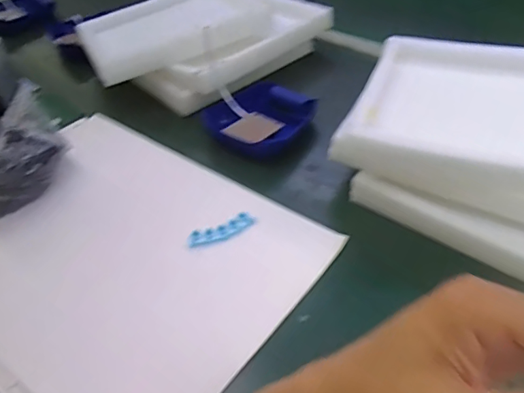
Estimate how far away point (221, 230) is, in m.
0.683
